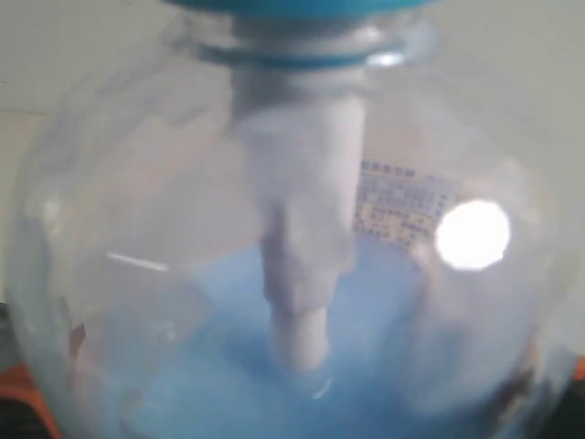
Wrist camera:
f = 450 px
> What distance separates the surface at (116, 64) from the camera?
449 mm
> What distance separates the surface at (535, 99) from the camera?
376 mm
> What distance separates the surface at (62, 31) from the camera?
436 mm
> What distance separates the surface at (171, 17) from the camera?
412 mm
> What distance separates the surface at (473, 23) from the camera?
356 mm
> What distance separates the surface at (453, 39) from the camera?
368 mm
